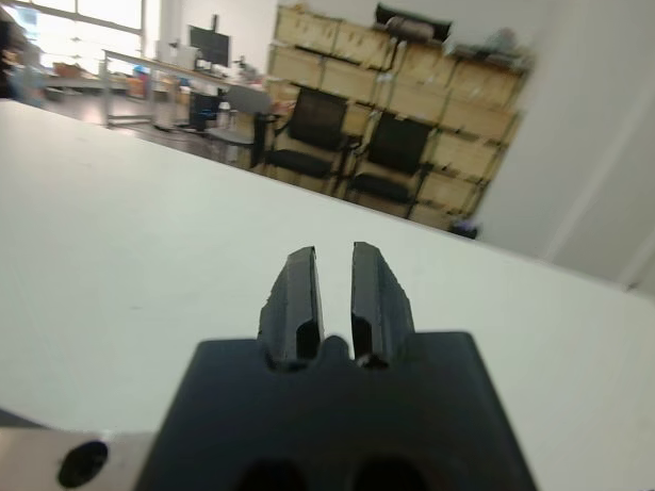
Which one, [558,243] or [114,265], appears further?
[558,243]

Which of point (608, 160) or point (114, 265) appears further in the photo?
point (608, 160)

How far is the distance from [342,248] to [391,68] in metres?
3.023

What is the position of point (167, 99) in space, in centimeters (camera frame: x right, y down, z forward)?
(-198.9, -181.4, 414.4)

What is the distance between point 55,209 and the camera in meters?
0.352

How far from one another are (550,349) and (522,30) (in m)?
3.259

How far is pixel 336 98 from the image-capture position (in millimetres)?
2806

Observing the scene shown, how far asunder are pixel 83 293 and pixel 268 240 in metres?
0.200

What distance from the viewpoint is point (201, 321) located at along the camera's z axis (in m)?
0.250

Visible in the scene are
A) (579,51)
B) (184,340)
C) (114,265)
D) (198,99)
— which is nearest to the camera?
(184,340)

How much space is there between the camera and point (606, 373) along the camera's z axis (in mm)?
319

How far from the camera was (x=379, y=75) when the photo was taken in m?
2.941

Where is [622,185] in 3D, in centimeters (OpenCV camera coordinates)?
(216.3, -44.1, 222.5)

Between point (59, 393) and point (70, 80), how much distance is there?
16.049ft

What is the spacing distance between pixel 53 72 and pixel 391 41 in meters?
3.649

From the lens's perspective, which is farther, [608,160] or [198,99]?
[198,99]

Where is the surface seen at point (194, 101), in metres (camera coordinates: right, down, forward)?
(-1.607, -1.734, 4.011)

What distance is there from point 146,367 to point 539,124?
2992mm

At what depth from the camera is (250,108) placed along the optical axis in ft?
8.661

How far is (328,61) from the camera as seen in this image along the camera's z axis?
10.094 ft

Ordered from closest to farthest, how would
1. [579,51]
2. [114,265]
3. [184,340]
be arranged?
[184,340], [114,265], [579,51]

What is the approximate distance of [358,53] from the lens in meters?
2.988

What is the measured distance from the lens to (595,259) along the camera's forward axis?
7.868ft
